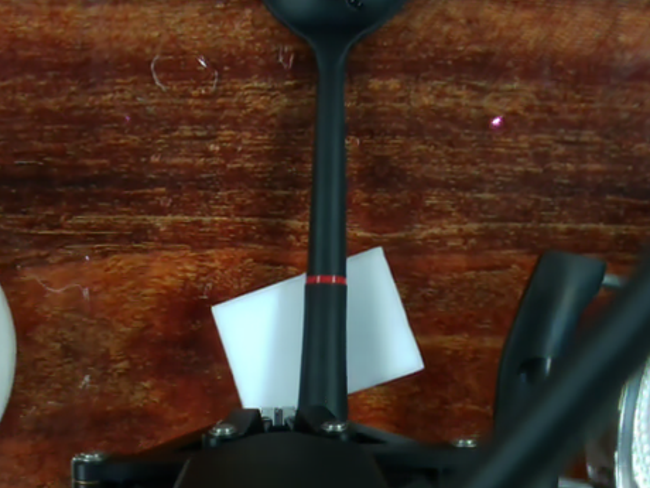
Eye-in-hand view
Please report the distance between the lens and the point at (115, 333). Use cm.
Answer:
37.4
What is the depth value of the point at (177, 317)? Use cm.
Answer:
37.6
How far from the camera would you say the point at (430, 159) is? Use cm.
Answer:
38.8
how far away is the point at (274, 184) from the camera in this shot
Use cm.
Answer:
38.5
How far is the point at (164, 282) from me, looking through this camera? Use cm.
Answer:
37.8
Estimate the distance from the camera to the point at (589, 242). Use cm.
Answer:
38.7
